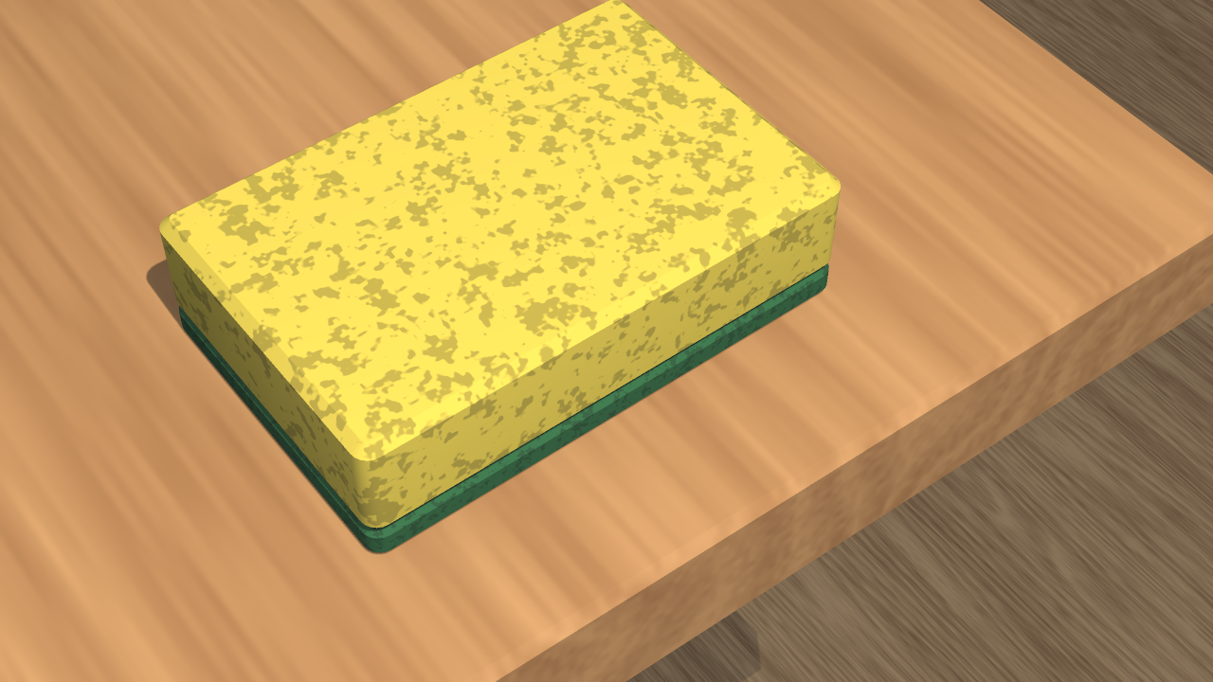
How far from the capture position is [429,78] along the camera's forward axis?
390 mm

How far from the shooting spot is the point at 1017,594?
4.221ft

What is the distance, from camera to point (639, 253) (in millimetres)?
320

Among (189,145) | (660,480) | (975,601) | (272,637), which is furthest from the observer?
(975,601)

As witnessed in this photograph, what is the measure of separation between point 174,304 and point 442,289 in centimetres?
6.2

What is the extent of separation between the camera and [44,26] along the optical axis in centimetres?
39.9

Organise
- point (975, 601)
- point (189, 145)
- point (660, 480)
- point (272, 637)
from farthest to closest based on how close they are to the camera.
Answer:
point (975, 601)
point (189, 145)
point (660, 480)
point (272, 637)

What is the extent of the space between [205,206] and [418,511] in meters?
0.07

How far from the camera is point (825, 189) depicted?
332 mm

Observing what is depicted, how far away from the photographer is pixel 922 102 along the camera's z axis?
0.39 m

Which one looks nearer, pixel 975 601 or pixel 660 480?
pixel 660 480

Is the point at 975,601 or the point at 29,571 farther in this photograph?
the point at 975,601

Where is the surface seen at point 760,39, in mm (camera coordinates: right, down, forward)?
(32, -63, 399)

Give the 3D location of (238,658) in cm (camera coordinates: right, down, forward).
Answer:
(-5.8, 5.0, 30.1)

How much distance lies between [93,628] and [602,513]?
3.30 inches

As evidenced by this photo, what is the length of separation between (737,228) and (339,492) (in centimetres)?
8.0

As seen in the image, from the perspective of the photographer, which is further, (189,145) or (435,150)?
(189,145)

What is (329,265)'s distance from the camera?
0.32 metres

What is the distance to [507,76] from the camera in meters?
0.35

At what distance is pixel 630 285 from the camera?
12.42 inches

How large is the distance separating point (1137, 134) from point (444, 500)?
0.16 m

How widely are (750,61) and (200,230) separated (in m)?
0.13

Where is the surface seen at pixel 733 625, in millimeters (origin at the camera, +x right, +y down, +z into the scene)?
(84, 188, 1268)
